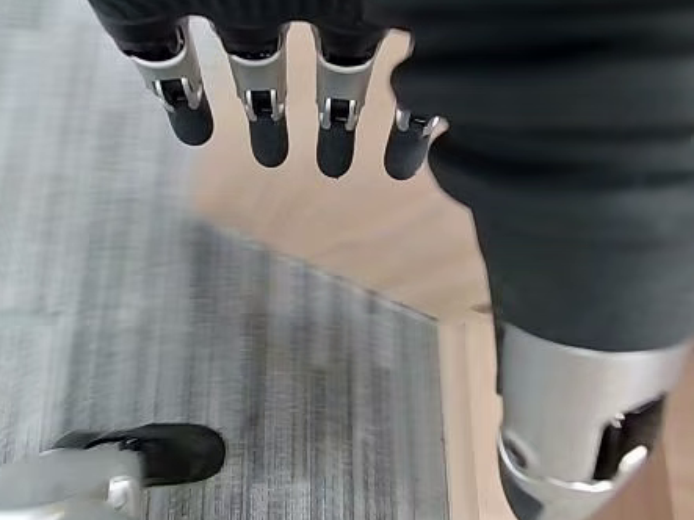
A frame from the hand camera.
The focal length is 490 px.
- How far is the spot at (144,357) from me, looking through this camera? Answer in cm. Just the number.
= 53.0
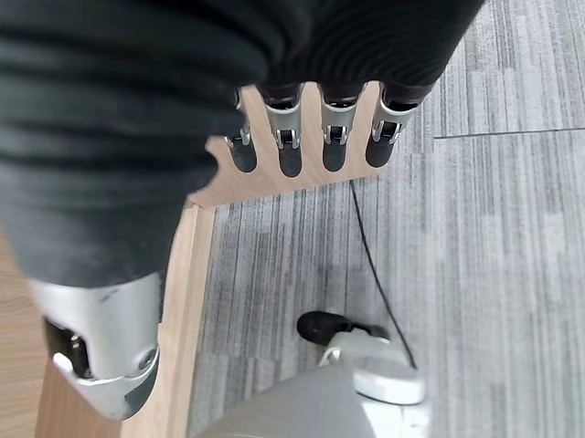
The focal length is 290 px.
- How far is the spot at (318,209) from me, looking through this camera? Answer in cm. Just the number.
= 63.2
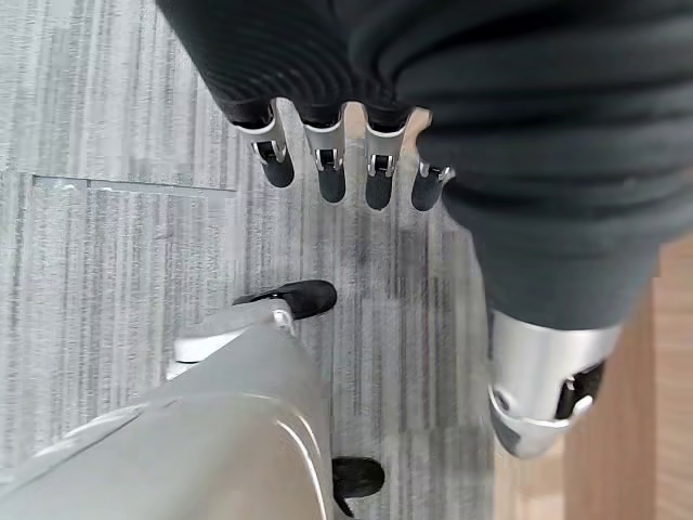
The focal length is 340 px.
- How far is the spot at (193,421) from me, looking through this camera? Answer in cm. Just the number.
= 11.4
